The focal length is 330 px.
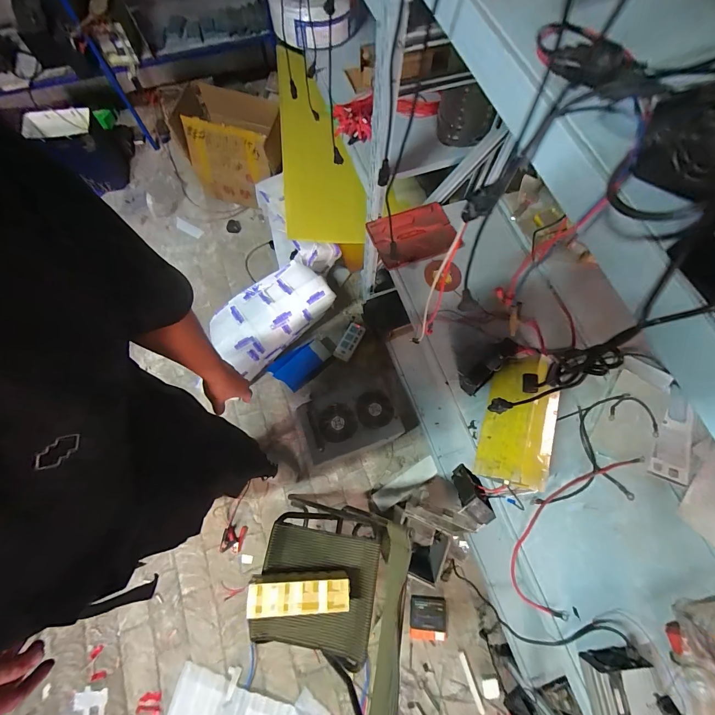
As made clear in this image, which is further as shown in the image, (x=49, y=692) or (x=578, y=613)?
(x=49, y=692)

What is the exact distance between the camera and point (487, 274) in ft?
3.121

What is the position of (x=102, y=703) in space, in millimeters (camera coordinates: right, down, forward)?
(-843, 1142, 1106)

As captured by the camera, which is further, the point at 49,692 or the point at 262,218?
the point at 262,218

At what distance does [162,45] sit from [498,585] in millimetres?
2742

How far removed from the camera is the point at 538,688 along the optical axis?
97.0 centimetres

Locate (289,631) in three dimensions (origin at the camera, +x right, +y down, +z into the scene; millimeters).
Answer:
(-177, 709, 867)

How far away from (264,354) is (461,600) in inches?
46.77

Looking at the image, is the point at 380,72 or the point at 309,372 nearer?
the point at 380,72

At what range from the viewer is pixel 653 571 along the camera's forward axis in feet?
2.342

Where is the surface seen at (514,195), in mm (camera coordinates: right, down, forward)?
(487, -501, 1037)

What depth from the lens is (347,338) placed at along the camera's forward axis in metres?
1.514

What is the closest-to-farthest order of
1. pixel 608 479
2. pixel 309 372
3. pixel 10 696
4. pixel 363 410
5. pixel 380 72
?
1. pixel 10 696
2. pixel 380 72
3. pixel 608 479
4. pixel 363 410
5. pixel 309 372

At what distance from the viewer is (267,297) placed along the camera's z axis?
1.344 m

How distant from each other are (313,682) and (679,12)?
176.9cm

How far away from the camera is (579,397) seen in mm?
829

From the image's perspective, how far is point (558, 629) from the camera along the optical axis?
0.680m

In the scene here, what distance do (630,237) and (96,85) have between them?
8.755 feet

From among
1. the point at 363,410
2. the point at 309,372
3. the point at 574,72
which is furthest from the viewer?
the point at 309,372

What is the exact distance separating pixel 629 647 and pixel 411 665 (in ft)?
2.589

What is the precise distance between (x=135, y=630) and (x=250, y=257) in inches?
61.03

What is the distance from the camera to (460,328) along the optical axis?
0.881 meters

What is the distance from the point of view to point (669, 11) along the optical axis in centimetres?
37.9
